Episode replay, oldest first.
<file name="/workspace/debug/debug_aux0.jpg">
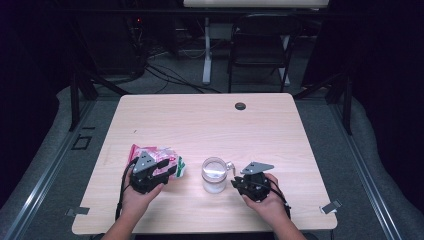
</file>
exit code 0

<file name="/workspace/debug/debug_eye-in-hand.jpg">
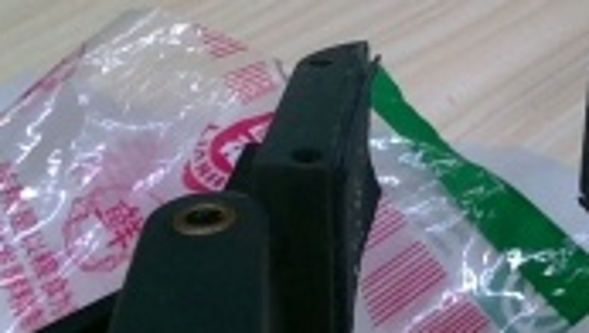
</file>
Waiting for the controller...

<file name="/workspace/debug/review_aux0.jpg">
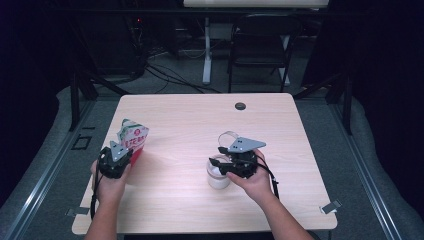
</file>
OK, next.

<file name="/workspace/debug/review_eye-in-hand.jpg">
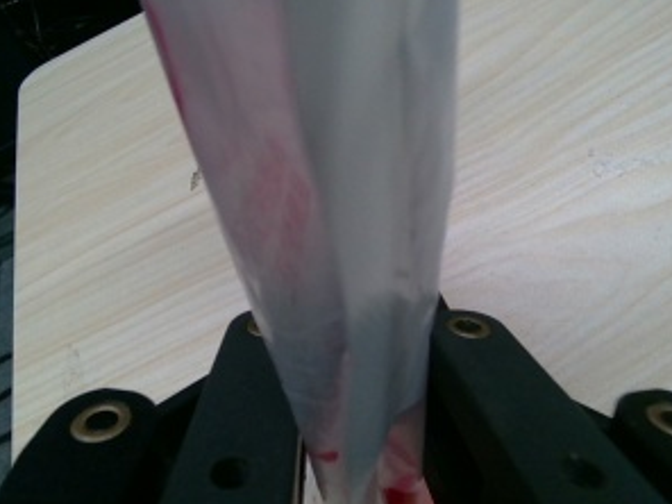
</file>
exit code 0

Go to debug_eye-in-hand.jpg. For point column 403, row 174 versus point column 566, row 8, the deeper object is point column 566, row 8.
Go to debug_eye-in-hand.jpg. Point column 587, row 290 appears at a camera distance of 12.7 cm.
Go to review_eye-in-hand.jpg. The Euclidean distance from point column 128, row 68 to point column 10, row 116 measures 108.3 cm.
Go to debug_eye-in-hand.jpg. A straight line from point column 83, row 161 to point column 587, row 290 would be 10.2 cm long.
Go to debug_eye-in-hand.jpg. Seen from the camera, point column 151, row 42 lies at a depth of 17.1 cm.
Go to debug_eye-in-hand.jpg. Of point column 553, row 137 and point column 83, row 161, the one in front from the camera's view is point column 83, row 161.
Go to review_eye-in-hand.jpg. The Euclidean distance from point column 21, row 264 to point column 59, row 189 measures 5.2 cm.
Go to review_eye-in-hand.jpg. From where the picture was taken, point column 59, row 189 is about 28.2 cm away.
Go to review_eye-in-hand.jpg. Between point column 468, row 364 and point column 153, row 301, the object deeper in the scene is point column 153, row 301.
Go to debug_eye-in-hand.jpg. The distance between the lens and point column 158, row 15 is 17.4 cm.
